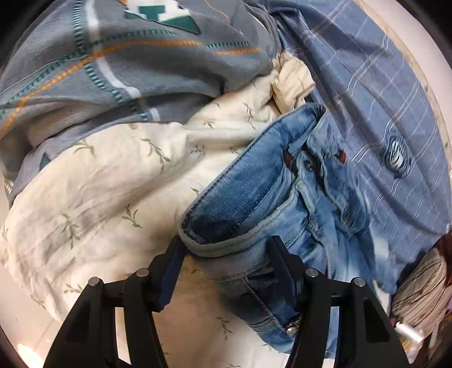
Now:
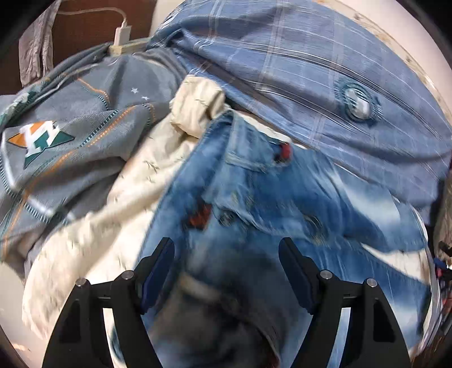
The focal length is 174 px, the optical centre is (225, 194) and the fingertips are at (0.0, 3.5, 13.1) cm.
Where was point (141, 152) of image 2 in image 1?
[243, 94]
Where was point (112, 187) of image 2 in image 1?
[201, 110]
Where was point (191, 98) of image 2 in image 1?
[295, 75]
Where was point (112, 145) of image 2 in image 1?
[238, 70]
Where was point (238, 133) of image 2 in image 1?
[323, 122]
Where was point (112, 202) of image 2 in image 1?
[204, 125]
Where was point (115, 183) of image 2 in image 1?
[206, 107]
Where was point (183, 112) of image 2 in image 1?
[287, 82]
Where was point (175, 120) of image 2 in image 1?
[278, 85]
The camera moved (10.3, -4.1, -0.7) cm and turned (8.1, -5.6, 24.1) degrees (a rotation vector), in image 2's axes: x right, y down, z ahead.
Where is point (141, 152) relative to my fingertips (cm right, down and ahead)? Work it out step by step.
Same point in image 1: (243, 94)
Lens distortion: too large to triangulate
Estimated depth ≈ 19.7 cm
Right of the camera ≈ -10.7 cm
Down from the camera ≈ -5.3 cm
From the fingertips = (right, down, depth) - fingertips = (-10.7, -5.3, 19.7) - (0.0, 3.5, 13.1) = (-10.7, -8.8, 6.6) cm
Between the fingers? no
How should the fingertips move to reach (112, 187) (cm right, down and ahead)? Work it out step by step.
Same point in image 1: (201, 110)
Lens distortion: too large to triangulate
Estimated depth ≈ 17.5 cm
Right of the camera ≈ -13.4 cm
Down from the camera ≈ -0.8 cm
From the fingertips = (right, down, depth) - fingertips = (-13.4, -0.8, 17.5) - (0.0, 3.5, 13.1) = (-13.4, -4.3, 4.4) cm
Between the fingers? no
